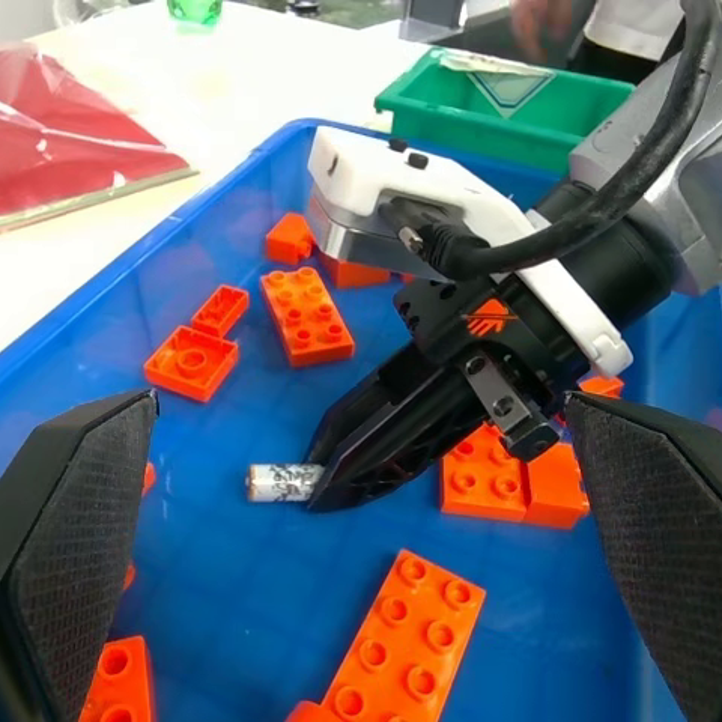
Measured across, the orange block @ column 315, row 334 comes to 2.9cm.
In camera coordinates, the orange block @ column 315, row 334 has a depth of 27.6cm.
